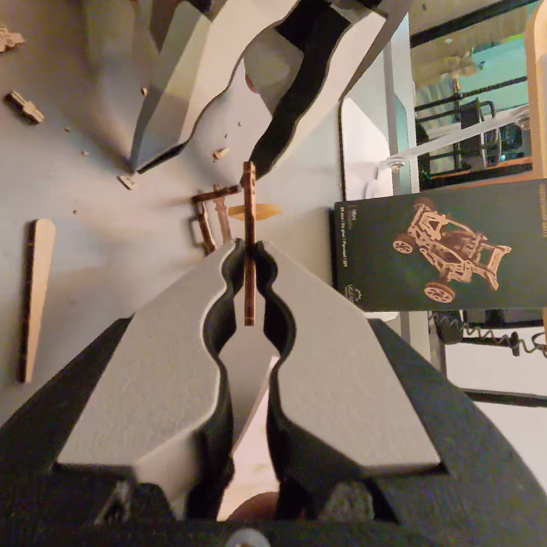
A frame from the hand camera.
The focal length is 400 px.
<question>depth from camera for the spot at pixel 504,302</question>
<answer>About 29.6 centimeters</answer>
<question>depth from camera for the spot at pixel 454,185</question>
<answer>About 196.3 centimeters</answer>
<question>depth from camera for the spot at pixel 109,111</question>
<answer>About 15.7 centimeters</answer>
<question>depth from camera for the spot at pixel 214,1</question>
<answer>About 12.1 centimeters</answer>
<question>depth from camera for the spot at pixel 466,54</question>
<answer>About 386.8 centimeters</answer>
